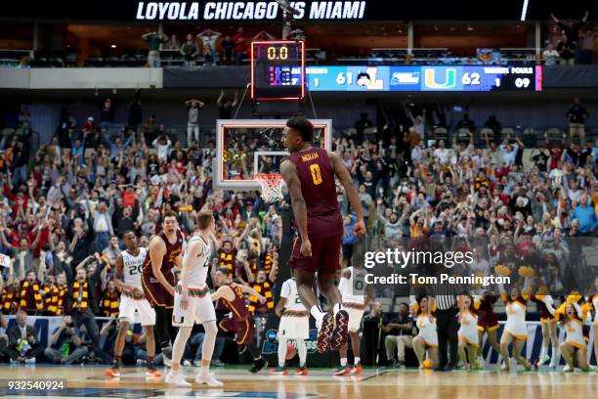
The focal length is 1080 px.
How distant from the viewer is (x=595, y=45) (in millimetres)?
41719

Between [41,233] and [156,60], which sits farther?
[156,60]

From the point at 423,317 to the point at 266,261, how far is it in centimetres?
415

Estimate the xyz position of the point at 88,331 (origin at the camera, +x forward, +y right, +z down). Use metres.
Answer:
(22.89, -4.47, 2.79)

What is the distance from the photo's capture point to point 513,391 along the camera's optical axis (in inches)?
547

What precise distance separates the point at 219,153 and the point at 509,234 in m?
6.93

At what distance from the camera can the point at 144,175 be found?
30.6m

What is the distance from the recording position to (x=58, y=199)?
2945 cm

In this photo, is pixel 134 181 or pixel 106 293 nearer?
pixel 106 293

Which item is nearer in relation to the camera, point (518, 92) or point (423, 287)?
point (423, 287)

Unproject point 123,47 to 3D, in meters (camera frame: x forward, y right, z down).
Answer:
(45.81, -7.46, -6.46)

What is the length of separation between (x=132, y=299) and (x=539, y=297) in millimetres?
8503

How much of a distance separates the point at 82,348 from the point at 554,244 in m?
10.1

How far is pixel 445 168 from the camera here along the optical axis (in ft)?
96.5

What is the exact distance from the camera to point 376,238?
23.5 metres

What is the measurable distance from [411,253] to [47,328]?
802 centimetres

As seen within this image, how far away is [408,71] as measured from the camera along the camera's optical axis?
35344 mm

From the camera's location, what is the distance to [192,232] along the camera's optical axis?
2612 cm

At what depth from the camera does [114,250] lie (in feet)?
78.6

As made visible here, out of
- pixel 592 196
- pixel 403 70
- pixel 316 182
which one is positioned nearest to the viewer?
pixel 316 182

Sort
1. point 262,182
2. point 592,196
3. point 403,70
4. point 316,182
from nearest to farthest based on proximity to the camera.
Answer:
point 316,182, point 262,182, point 592,196, point 403,70

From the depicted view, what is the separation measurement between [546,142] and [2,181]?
1678cm

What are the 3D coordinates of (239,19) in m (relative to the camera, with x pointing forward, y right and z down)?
(38.22, -2.10, -6.40)
